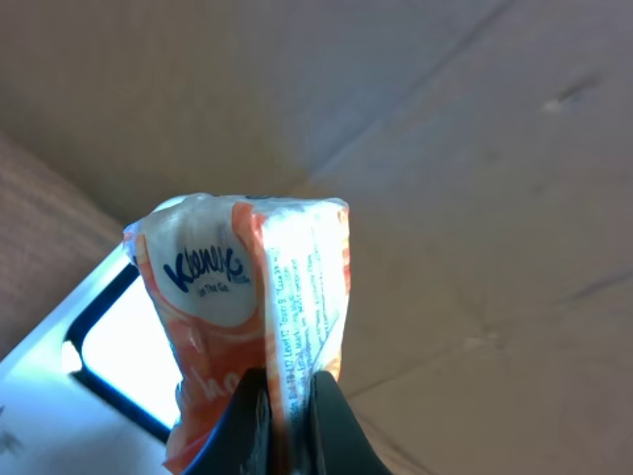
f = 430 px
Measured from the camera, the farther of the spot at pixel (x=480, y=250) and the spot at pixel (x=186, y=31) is the spot at pixel (x=480, y=250).
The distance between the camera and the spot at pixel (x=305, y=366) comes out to 7.5 centimetres.
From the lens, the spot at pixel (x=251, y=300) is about 8.3 centimetres away.
